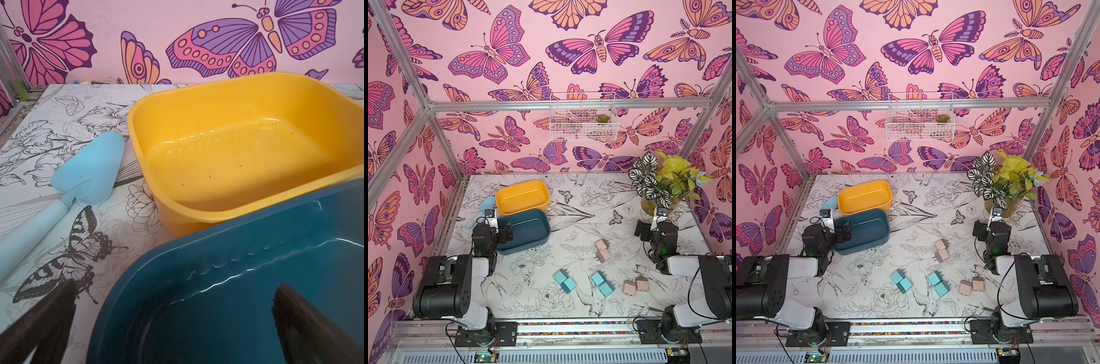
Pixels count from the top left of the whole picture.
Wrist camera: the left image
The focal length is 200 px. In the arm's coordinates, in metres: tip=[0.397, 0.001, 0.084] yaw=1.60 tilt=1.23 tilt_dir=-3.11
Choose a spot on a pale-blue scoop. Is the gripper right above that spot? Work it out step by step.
Pale-blue scoop: at (35, 221)
Where the gripper would land: (175, 328)
Gap right in the image ≈ -0.124 m
Gap up in the image ≈ 0.071 m
Image right, in the arm's axes = (cos(yaw), sin(yaw)) = (cos(1.60), sin(1.60)) = (-0.029, 1.000)
Image up, in the arm's axes = (-sin(yaw), cos(yaw)) = (-1.000, -0.029)
Move = gap right × image right + gap up × image up = -0.124 × (-0.029, 1.000) + 0.071 × (-1.000, -0.029) = (-0.067, -0.126) m
Target = tip + move = (0.397, 0.001) + (-0.067, -0.126) = (0.330, -0.125) m
Length of the move = √((-0.067)² + (-0.126)²) = 0.143 m
Lined up (within 0.02 m)? 0.143 ≥ 0.02, so no
